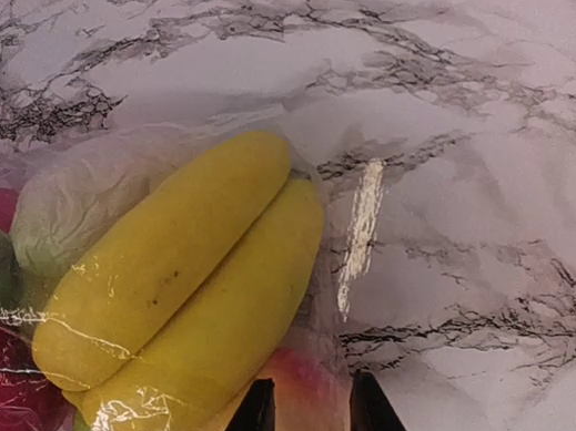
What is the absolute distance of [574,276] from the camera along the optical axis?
0.171 metres

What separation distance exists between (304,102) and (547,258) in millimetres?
168

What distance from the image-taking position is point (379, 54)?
0.719 feet

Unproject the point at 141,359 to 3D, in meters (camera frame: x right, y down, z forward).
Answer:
(-0.047, 0.046, 0.111)

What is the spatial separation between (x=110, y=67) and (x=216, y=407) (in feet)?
0.842

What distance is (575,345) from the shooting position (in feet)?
0.534

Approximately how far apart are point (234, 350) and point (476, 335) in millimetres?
130

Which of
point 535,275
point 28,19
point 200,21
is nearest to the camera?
point 535,275

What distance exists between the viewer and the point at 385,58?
0.716 ft

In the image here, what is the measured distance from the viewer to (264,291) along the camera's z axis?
0.130m

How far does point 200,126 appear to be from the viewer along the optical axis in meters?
0.232

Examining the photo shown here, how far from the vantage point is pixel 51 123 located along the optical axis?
262 millimetres

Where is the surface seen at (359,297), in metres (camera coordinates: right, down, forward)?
(0.037, 0.043, 0.193)

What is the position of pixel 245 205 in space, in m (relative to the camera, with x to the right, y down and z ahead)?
(-0.015, -0.004, 0.137)

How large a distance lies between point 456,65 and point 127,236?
8.14 inches

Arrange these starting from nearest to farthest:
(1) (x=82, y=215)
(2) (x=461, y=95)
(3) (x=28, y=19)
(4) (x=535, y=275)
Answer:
1. (1) (x=82, y=215)
2. (4) (x=535, y=275)
3. (2) (x=461, y=95)
4. (3) (x=28, y=19)

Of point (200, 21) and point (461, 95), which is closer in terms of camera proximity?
point (461, 95)

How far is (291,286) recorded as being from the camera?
0.454 ft

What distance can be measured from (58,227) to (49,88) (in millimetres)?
218

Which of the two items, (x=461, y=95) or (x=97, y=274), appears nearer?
(x=97, y=274)

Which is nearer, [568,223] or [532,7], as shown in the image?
[568,223]

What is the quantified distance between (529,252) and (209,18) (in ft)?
0.861

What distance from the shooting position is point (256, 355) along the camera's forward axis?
0.125 m
